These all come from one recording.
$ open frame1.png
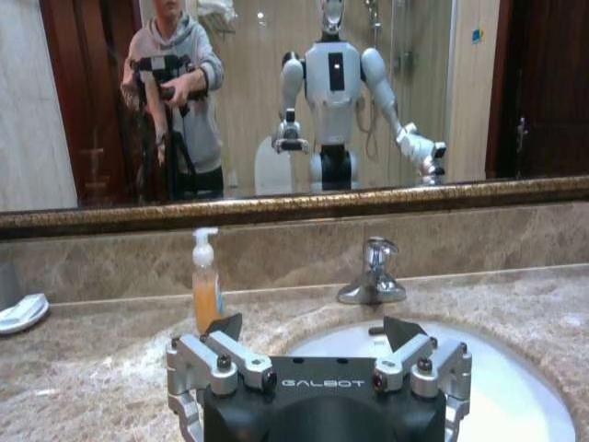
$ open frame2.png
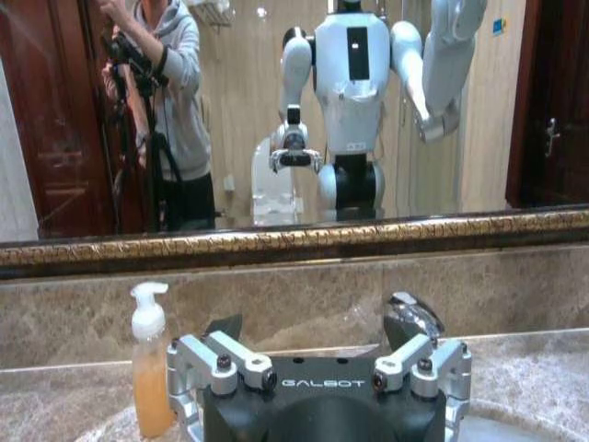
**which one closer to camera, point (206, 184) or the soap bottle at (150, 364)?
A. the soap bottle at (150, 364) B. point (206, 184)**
A. the soap bottle at (150, 364)

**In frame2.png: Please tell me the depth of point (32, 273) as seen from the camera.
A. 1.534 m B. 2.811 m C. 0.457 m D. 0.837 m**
C. 0.457 m

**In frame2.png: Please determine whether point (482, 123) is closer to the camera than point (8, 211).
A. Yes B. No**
B. No

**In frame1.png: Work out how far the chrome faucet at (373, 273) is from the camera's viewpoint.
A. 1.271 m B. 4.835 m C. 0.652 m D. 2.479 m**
C. 0.652 m

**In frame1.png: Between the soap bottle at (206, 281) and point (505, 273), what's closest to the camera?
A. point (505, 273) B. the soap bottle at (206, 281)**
B. the soap bottle at (206, 281)

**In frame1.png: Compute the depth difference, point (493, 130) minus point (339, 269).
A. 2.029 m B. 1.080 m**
B. 1.080 m

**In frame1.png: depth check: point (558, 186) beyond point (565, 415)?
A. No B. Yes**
B. Yes

